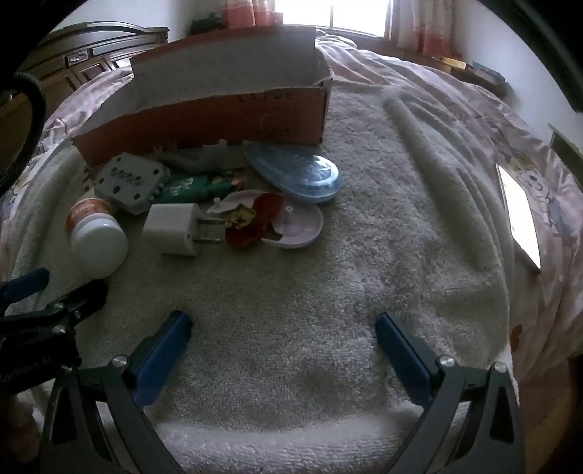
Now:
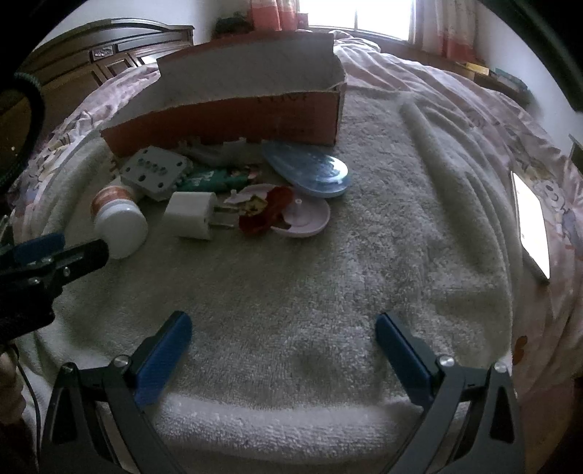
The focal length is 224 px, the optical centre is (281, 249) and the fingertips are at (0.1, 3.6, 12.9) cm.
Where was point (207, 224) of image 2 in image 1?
[191, 240]
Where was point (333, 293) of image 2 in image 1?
[333, 307]
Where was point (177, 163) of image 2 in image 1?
[153, 171]
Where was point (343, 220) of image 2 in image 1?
[337, 226]
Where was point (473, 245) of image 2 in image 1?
[469, 243]
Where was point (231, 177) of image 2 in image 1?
[212, 184]
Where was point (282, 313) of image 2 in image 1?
[280, 331]
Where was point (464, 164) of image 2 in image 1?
[454, 160]
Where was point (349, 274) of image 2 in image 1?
[348, 283]
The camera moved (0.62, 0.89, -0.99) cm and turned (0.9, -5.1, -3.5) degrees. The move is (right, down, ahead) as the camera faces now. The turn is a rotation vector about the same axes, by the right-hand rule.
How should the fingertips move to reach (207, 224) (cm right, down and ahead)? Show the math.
Same point in image 1: (191, 240)
Lens distortion: small
Without the rotation = (191, 240) rotated by (-0.9, 5.1, 3.5) degrees = (214, 239)
Parallax in y = 239 − 224 = 15 px
Pixels from centre = 239 − 249 = -10 px
Depth = (focal length × move down − pixels from centre × move ahead) ÷ parallax = (224 × 0.89 − (-10) × (-0.99)) ÷ 15 = (199.36 − 9.9) ÷ 15 = 189.46 ÷ 15 = 12.6 cm
Right of the camera ≈ -4.4 cm
Down from the camera ≈ -1.5 cm
Offset = (right, down, depth) − fingertips = (-4.4, -1.5, 12.6) − (0.1, 3.6, 12.9) = (-4.5, -5.1, -0.3) cm
Between the fingers? no
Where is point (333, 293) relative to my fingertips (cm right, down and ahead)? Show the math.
Same point in image 1: (333, 307)
Lens distortion: small
Without the rotation = (333, 307) rotated by (-0.9, 5.1, 3.5) degrees = (351, 316)
Parallax in y = 316 − 293 = 23 px
Pixels from centre = 316 − 249 = 67 px
Depth = (focal length × move down − pixels from centre × move ahead) ÷ parallax = (224 × 0.89 − 67 × (-0.99)) ÷ 23 = (199.36 − (-66.33)) ÷ 23 = 265.69 ÷ 23 = 11.6 cm
Right of the camera = (x − centre x) × depth ÷ focal length = (333 − 281) × 11.6 ÷ 224 = 2.7 cm
Down from the camera = (y − centre y) × depth ÷ focal length = (293 − 249) × 11.6 ÷ 224 = 2.3 cm
Offset = (right, down, depth) − fingertips = (2.7, 2.3, 11.6) − (0.1, 3.6, 12.9) = (2.6, -1.3, -1.3) cm
Between the fingers? maybe
